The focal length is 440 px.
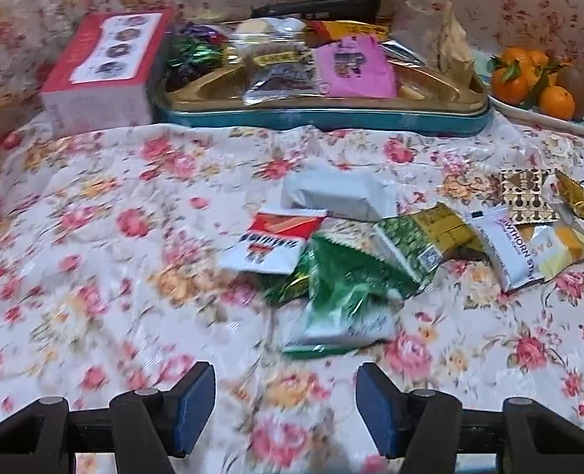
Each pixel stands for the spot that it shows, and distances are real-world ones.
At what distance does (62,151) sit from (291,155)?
0.667 feet

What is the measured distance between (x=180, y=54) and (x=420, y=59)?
22.6cm

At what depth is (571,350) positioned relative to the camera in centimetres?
23.4

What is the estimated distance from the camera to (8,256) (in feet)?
0.912

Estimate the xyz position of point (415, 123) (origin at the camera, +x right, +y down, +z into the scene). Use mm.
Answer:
(106, -99, 358)

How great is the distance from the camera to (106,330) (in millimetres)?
242

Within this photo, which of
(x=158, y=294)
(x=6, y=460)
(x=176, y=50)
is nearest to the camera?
(x=6, y=460)

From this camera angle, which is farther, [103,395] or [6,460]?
[103,395]

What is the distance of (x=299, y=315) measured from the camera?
25.3cm

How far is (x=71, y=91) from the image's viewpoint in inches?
12.65

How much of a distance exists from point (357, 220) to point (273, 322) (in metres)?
0.098

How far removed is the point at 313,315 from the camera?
0.228 m

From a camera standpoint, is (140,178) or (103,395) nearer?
(103,395)

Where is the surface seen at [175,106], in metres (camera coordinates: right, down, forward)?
(-0.098, -0.112, 0.351)

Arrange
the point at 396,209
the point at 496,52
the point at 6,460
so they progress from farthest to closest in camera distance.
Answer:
the point at 496,52
the point at 396,209
the point at 6,460

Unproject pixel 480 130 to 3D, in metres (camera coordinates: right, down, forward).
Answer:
(0.174, -0.101, 0.371)

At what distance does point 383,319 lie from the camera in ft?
0.776

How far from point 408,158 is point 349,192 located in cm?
9.0

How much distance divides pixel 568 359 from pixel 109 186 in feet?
1.171

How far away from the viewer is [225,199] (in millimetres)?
317

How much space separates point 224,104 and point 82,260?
0.168m

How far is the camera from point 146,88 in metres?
0.332

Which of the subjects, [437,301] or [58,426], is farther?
[437,301]
